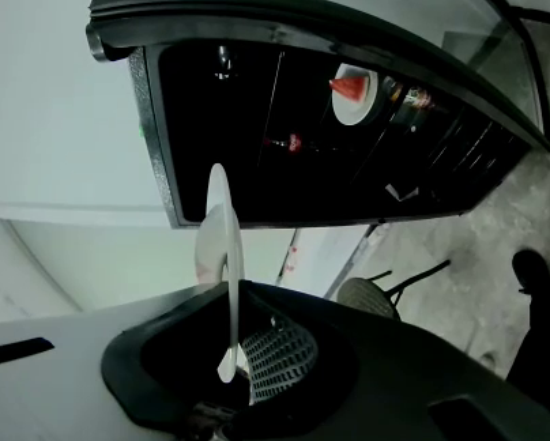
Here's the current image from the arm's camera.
farther-by the spot at pixel [281, 248] vs the spot at pixel [104, 44]: 1.2 meters
3D dist the spot at pixel [289, 260] to the spot at pixel [281, 247]: 0.3 meters
depth difference (the spot at pixel [324, 279] farther than the spot at pixel [281, 247]): 0.2 meters
the spot at pixel [75, 123] z-depth: 0.4 meters
the spot at pixel [391, 296] camera range: 0.7 meters
the spot at pixel [104, 44] → the spot at pixel [75, 123] length: 0.7 meters
the spot at pixel [324, 279] distance from the spot at pixel [391, 296]: 0.8 meters
